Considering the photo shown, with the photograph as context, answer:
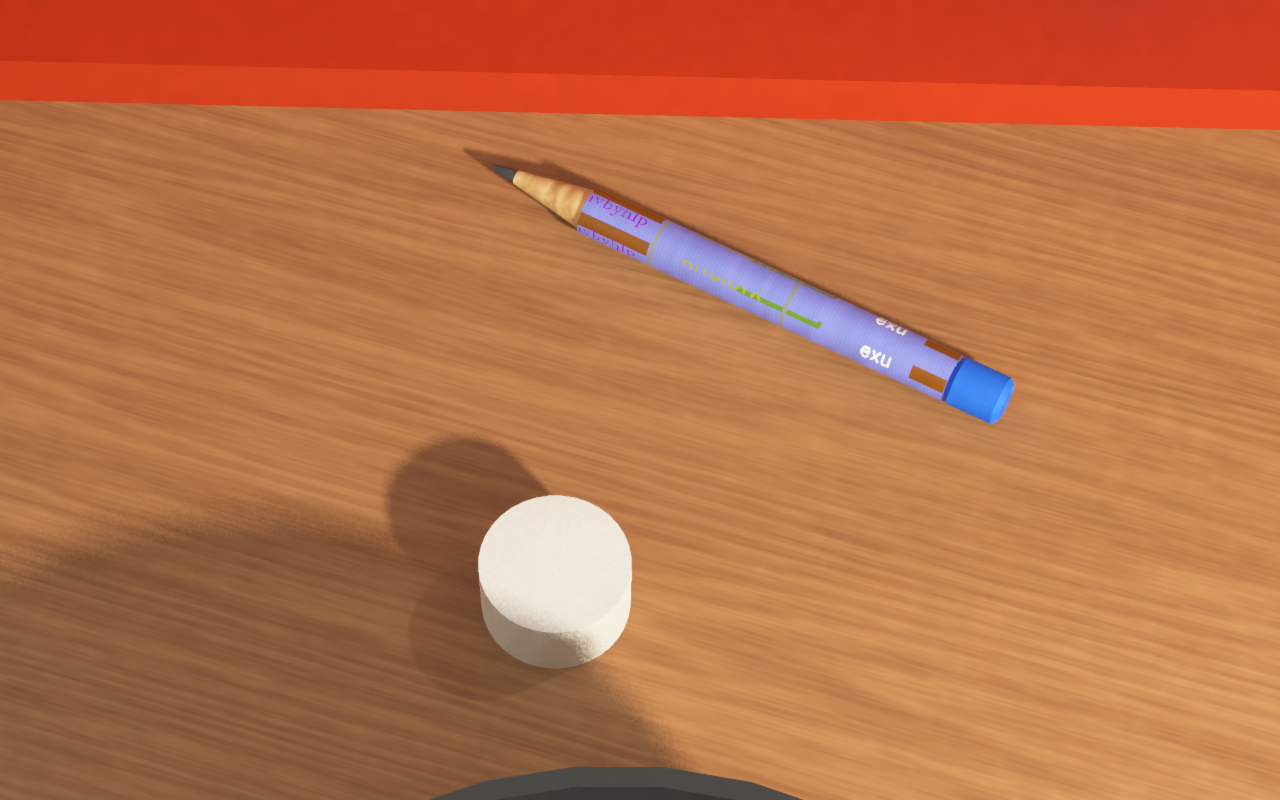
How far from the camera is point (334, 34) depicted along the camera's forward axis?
0.475m

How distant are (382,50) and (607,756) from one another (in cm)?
14.0

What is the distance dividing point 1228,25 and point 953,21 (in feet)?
0.167

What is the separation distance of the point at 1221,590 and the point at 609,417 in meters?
0.108

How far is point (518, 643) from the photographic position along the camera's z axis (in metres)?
0.419

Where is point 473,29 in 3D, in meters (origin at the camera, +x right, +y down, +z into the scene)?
(-0.031, -0.068, 0.476)

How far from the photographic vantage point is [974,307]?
0.461 metres

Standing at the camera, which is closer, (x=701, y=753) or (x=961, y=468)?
(x=701, y=753)

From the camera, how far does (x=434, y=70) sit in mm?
471

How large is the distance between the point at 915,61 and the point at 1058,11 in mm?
30

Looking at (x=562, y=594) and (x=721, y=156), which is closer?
(x=562, y=594)

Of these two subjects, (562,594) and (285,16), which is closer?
(562,594)

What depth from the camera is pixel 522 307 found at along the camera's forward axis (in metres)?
0.459

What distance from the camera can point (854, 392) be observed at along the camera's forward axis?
1.481 ft

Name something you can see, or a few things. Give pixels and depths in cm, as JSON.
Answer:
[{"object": "pen", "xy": [774, 296], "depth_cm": 45.2}]

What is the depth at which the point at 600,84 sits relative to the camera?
47.3cm

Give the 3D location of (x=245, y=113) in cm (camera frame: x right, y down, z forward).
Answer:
(-7.3, -5.3, 48.0)

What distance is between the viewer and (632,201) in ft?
1.546
